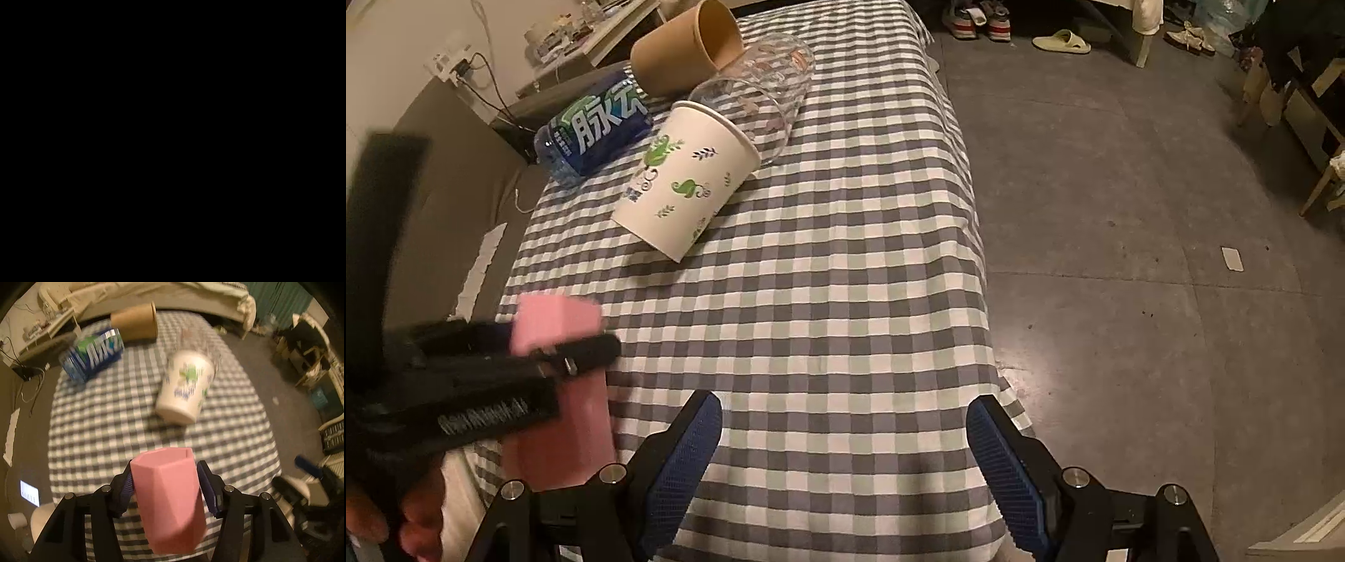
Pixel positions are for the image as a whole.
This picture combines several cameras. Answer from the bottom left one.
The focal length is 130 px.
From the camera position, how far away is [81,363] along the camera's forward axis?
154 millimetres

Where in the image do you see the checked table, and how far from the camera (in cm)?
(107,415), 18.1 cm

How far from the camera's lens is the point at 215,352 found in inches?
9.65

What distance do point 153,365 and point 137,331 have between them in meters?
0.08

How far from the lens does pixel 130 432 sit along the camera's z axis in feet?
0.58

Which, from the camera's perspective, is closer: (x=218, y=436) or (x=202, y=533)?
(x=202, y=533)

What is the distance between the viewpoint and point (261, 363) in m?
1.05

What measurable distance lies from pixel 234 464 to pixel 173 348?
245 millimetres

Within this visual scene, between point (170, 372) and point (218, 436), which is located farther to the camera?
point (218, 436)

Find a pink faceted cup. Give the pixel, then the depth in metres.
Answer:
(170, 499), 0.074 metres

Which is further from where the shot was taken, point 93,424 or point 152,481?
point 93,424

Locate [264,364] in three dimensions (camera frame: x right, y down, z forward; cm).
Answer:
(108.5, -72.7, 105.2)

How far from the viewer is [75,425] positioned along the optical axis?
0.563ft

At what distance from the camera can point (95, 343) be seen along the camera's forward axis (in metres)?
0.15

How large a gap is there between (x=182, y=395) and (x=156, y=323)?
0.17 metres

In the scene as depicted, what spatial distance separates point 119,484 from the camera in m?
0.08

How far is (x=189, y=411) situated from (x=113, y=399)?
12.1 centimetres

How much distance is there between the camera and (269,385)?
94.7 cm

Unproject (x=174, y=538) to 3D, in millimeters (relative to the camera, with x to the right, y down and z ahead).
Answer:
(5, 78, 71)
